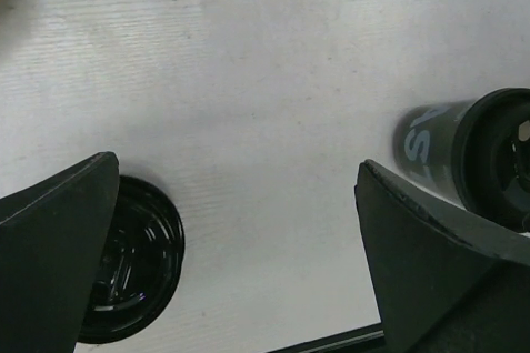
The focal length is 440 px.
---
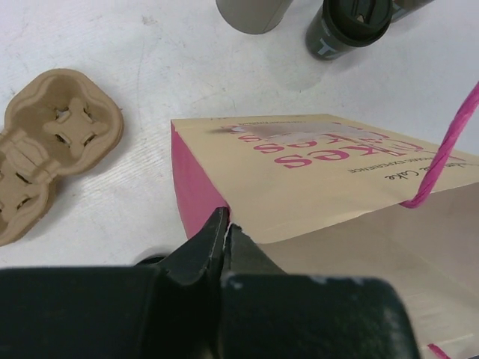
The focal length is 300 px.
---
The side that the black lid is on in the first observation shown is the right.
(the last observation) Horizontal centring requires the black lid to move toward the left.
